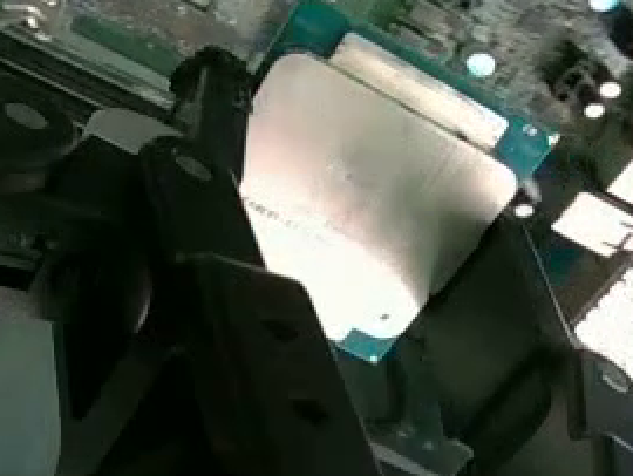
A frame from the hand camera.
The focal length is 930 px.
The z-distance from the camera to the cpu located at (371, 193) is 152 millimetres.
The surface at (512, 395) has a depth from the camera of 133 millimetres.
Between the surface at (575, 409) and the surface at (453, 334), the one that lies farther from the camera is the surface at (453, 334).
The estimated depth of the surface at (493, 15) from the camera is 293 millimetres.
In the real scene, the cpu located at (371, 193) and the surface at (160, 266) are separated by 62 millimetres, point to point.
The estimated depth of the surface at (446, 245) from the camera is 156 millimetres.
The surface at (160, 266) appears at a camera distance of 96 millimetres.
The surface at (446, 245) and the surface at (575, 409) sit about 47 millimetres from each other.
